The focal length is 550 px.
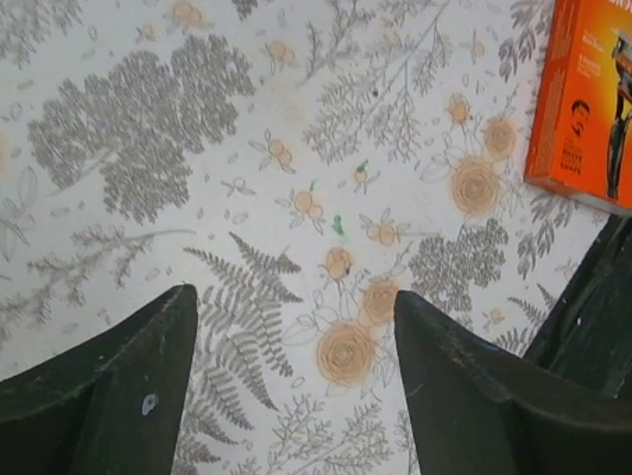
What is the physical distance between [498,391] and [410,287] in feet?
0.938

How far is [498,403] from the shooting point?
75 mm

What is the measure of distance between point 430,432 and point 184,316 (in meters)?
0.063

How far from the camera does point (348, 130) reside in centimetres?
35.0

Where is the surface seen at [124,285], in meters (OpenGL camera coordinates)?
(-0.105, -0.026, -0.298)

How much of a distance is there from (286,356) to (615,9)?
348mm

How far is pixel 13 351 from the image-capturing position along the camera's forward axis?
277 millimetres

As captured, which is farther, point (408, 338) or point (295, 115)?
point (295, 115)

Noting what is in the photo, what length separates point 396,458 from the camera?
14.06 inches

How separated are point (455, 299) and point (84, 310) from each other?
0.774ft

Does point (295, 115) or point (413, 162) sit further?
point (413, 162)

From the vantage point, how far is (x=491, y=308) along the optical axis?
0.388 metres

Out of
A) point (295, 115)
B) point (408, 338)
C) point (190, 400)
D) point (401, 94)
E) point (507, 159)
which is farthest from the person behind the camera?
point (507, 159)

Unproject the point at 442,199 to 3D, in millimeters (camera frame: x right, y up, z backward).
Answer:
(86, 26, -375)

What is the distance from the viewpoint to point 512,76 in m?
0.399

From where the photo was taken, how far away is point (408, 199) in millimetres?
365

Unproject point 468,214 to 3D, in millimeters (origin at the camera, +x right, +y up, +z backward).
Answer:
(105, 16, -382)

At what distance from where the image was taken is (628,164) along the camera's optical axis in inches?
16.02

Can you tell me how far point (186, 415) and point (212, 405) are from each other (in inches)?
0.62

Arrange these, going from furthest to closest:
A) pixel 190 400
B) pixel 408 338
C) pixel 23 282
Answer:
pixel 190 400
pixel 23 282
pixel 408 338

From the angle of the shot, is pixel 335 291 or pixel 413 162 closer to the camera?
pixel 335 291

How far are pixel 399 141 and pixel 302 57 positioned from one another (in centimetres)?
8.4

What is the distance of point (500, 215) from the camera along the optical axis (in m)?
0.392
